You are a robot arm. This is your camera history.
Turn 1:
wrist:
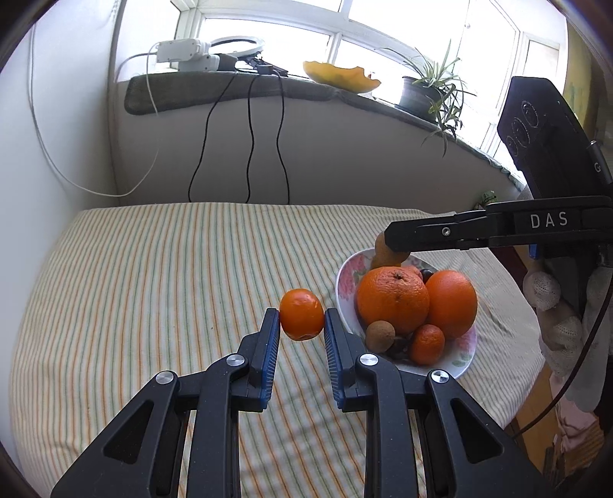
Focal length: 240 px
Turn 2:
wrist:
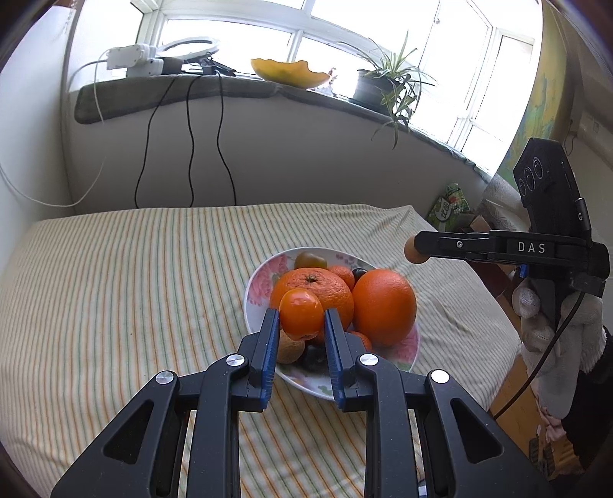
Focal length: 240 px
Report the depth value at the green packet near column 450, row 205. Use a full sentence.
The z-distance from the camera to the green packet near column 450, row 205 is 75.9 cm.
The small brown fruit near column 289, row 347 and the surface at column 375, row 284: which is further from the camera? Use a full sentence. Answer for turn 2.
Checking the small brown fruit near column 289, row 347 against the surface at column 375, row 284, the farther from the camera turns out to be the surface at column 375, row 284.
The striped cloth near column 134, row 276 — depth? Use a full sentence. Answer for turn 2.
The depth of the striped cloth near column 134, row 276 is 20.9 cm.
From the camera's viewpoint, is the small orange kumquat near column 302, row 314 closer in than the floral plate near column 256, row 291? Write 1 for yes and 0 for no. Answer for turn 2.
1
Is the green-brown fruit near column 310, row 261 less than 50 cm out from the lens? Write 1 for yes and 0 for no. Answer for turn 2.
1
